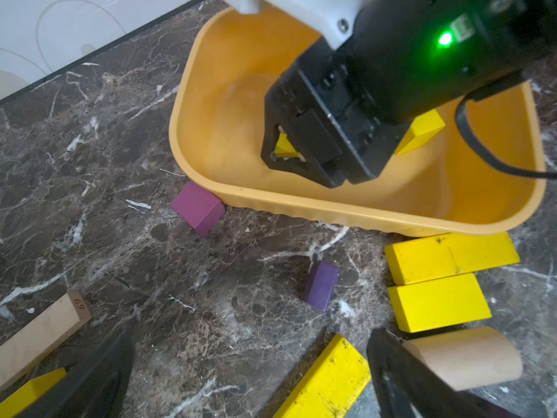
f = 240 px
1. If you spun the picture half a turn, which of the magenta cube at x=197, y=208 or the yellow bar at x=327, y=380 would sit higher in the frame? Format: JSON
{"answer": "the yellow bar"}
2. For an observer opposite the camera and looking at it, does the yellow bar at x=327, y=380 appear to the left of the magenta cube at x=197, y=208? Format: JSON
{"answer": "yes"}
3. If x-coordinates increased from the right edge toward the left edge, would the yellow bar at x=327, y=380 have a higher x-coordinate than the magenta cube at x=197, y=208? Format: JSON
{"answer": "no"}
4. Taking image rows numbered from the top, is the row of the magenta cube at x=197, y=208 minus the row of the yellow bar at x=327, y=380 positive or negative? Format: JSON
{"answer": "negative"}
